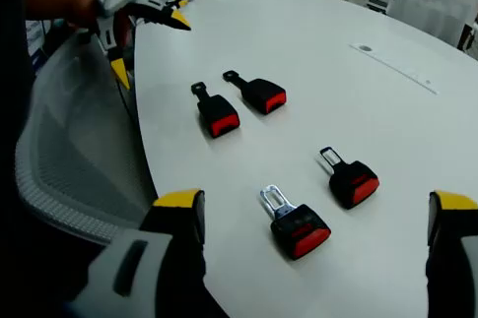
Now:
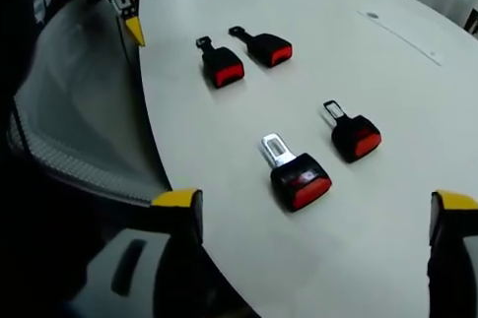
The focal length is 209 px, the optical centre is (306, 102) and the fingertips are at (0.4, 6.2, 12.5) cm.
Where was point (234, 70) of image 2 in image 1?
[229, 120]
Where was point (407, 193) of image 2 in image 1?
[404, 233]
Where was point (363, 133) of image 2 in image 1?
[360, 179]
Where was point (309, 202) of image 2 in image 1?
[310, 250]
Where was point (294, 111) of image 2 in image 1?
[291, 159]
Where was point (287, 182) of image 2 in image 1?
[288, 233]
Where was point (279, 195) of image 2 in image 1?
[280, 245]
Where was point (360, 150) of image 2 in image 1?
[357, 196]
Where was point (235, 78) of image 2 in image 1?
[230, 127]
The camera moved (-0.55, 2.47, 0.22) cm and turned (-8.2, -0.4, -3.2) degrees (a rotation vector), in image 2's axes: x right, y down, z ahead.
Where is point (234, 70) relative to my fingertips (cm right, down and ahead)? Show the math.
Same point in image 1: (229, 120)
Lens distortion: too large to triangulate
Depth ~ 28.2 cm
Right of the camera ~ -10.2 cm
Down from the camera ~ -4.6 cm
Offset = (right, down, depth) - fingertips = (-10.2, -4.6, 28.2) - (0.4, 6.2, 12.5) = (-10.6, -10.8, 15.7) cm
Is that point where the fingertips would close? no
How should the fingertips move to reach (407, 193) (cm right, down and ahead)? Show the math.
Same point in image 1: (404, 233)
Lens distortion: too large to triangulate
Depth ~ 21.8 cm
Right of the camera ~ 12.5 cm
Down from the camera ~ 11.2 cm
Offset = (right, down, depth) - fingertips = (12.5, 11.2, 21.8) - (0.4, 6.2, 12.5) = (12.1, 5.0, 9.3) cm
Is that point where the fingertips would close? no
